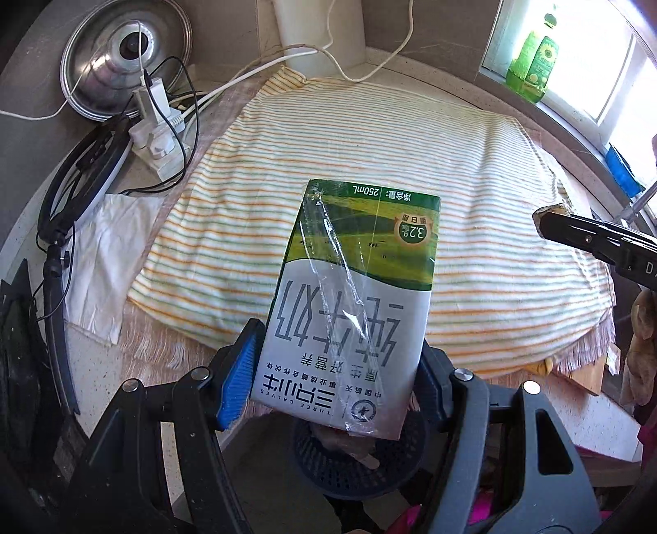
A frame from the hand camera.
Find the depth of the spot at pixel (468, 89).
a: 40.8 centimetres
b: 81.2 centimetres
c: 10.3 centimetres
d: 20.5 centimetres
a
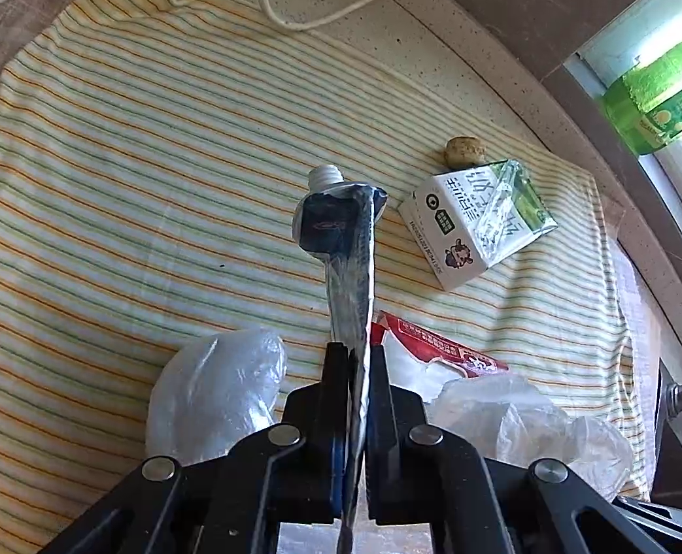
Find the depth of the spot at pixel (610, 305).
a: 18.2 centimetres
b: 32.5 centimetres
b
